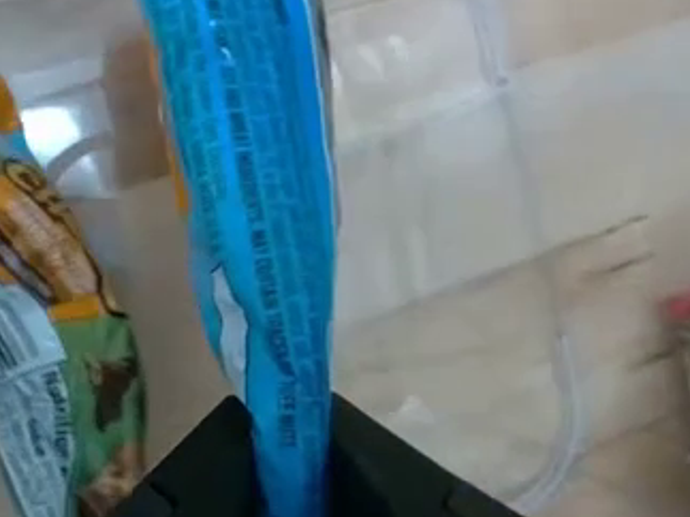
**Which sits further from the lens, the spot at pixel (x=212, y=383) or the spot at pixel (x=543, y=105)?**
That's the spot at pixel (x=543, y=105).

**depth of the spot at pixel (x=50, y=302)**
Roughly 10.8 centimeters from the viewpoint.

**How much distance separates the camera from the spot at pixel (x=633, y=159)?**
That's 19.5 centimeters.

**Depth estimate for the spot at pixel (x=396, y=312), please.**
16.7 centimeters from the camera.

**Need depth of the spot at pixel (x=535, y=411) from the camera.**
That's 18.4 centimeters.

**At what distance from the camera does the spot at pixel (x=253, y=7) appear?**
The depth is 8.4 centimeters.

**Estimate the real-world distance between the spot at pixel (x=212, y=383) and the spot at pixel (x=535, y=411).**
approx 8.5 centimeters

